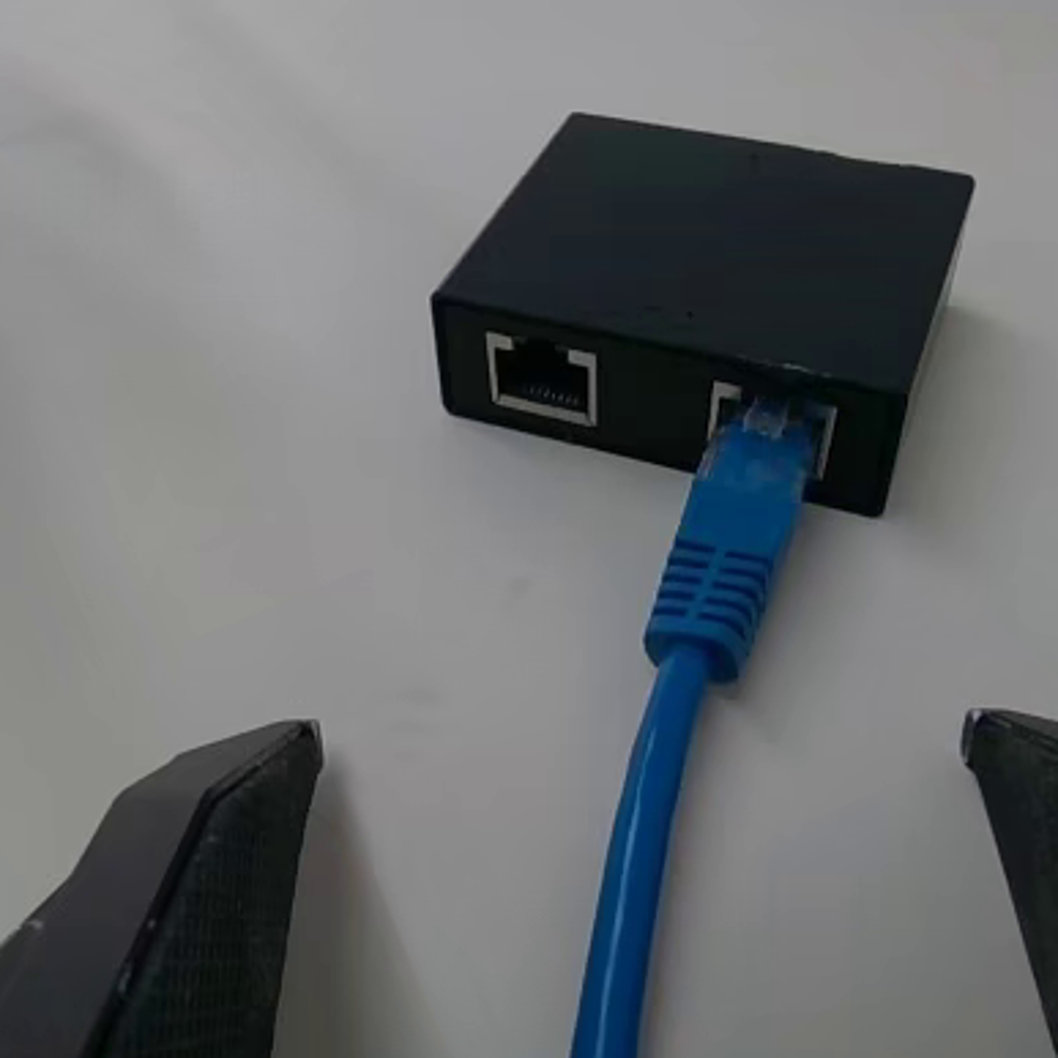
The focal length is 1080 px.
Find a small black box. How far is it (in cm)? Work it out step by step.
Pixel: (589, 326)
Edges: (476, 237), (925, 347)
Size in the image = √((925 − 476)² + (347 − 237)²) = 462 px
Real size ≈ 5.8 cm
Depth = focal length × real size ÷ size in the image = 1080 × 5.8 ÷ 462 = 13.6 cm
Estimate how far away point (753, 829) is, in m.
0.10
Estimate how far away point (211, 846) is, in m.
0.07
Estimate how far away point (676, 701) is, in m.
0.11
